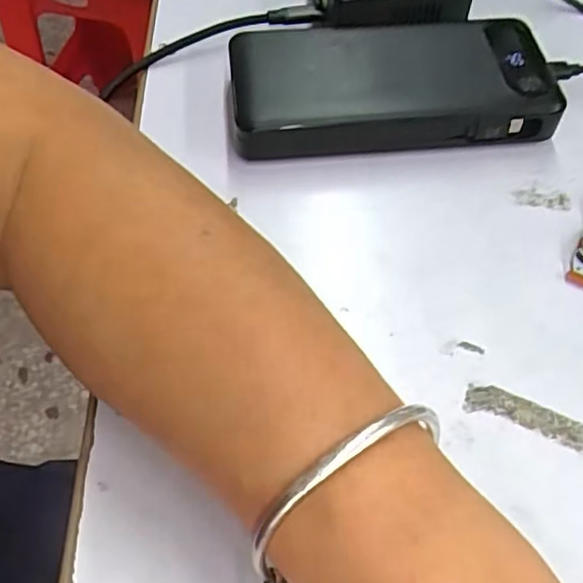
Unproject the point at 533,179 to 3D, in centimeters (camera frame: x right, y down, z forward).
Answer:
(11.8, -5.5, 30.5)

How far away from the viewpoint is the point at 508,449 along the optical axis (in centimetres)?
23.0

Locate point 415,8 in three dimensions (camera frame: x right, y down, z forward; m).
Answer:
(0.068, -0.155, 0.343)

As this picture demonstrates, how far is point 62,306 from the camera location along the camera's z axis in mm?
198

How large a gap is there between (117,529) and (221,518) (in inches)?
1.37

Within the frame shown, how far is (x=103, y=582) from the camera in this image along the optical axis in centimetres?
20.4

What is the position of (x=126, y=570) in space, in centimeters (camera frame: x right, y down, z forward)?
(-5.3, 9.0, 20.6)

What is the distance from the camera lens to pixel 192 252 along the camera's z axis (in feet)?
0.629

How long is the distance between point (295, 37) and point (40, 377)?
2.987ft

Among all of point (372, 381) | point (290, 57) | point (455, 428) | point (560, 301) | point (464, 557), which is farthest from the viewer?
point (290, 57)

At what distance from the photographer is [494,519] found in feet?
0.566

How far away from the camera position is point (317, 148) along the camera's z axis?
0.999ft

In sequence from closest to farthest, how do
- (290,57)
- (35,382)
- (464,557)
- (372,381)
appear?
(464,557), (372,381), (290,57), (35,382)

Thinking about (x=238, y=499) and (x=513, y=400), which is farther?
(x=513, y=400)

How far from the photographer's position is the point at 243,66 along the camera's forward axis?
0.320 metres

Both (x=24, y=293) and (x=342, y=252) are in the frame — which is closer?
(x=24, y=293)

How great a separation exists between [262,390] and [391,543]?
0.052 metres

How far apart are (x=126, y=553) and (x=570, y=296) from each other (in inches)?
7.93

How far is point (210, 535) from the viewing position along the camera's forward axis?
0.209 m

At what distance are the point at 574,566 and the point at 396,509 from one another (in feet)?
0.293

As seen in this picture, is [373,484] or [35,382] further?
[35,382]

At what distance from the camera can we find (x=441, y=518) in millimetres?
163

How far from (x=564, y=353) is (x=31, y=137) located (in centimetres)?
21.2
